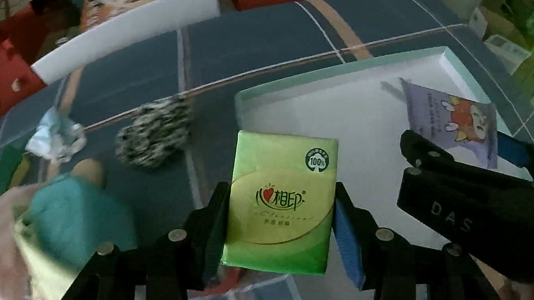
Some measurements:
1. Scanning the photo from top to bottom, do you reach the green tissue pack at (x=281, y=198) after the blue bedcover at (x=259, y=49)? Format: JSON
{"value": "yes"}
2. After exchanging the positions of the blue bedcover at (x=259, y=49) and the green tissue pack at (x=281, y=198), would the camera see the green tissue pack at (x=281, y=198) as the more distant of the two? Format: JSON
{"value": "yes"}
